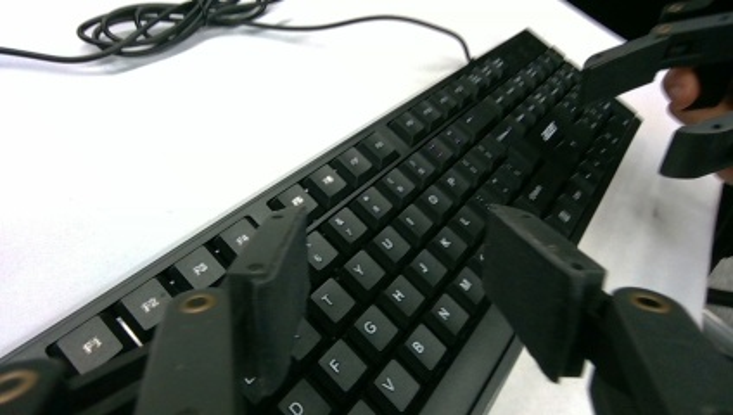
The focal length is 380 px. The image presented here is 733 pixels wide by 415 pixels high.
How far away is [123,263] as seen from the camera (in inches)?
5.87

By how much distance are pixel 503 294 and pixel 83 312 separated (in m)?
0.128

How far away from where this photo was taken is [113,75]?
197 millimetres

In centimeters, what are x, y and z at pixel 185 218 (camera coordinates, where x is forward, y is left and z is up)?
(16.7, 8.1, -0.5)

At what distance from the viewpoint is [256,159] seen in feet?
0.641

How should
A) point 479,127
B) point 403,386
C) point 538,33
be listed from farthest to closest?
1. point 538,33
2. point 479,127
3. point 403,386

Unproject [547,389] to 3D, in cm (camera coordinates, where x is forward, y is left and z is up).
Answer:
(17.4, -8.4, -8.5)

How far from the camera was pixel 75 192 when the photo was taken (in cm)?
15.8

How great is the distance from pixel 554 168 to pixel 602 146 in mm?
64

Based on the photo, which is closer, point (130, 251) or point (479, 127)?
point (130, 251)

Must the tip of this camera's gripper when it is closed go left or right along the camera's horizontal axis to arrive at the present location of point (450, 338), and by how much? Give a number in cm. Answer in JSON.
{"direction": "right", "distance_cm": 2.5}

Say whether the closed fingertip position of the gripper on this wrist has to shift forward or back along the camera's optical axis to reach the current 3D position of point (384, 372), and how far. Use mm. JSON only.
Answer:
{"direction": "forward", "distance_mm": 23}

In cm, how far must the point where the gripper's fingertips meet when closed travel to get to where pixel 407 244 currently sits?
5.6

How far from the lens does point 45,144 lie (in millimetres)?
165

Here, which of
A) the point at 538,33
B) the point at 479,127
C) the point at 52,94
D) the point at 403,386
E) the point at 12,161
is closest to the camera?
the point at 403,386

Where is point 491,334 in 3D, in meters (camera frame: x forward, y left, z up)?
(0.161, -0.054, -0.054)

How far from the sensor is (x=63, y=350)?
0.110 m

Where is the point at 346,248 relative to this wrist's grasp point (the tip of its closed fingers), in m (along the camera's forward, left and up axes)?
(0.046, 0.018, -0.010)

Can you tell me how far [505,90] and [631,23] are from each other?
1.269ft

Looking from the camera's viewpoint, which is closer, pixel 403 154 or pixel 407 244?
pixel 407 244

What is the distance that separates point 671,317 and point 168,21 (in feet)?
0.871

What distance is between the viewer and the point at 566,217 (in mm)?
214

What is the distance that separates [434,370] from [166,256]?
0.110 meters

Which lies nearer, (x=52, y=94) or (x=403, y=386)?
(x=403, y=386)

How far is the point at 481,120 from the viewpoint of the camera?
0.233m

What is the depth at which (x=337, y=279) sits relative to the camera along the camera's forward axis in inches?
5.93
